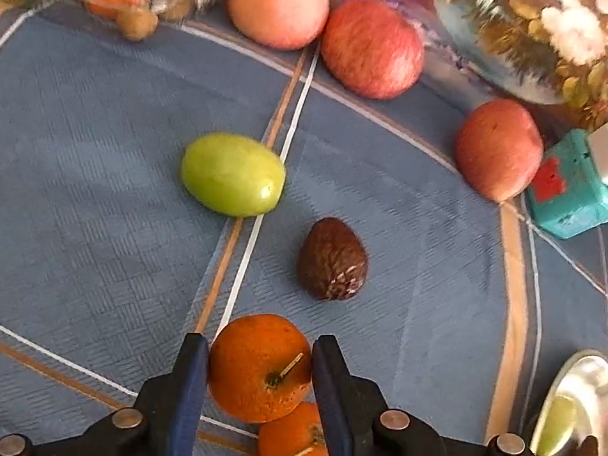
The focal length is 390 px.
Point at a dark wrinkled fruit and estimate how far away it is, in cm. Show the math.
Position in the image: (332, 256)
Opposite edges: (316, 297), (350, 228)
Size in pixels = sqrt((350 - 316)^2 + (297 - 228)^2) = 77 px
True size: about 3.8 cm
Depth = focal length * true size / size in pixels = 390 * 3.8 / 77 = 19.2 cm
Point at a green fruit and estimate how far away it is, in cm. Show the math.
Position in the image: (229, 173)
Opposite edges: (182, 160), (282, 189)
Size in pixels = sqrt((282 - 182)^2 + (189 - 160)^2) = 104 px
True size: about 4.9 cm
Depth = focal length * true size / size in pixels = 390 * 4.9 / 104 = 18.4 cm
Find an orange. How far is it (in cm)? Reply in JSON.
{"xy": [261, 369], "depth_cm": 11.1}
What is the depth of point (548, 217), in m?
0.288
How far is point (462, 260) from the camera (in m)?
0.237
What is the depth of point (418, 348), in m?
0.203
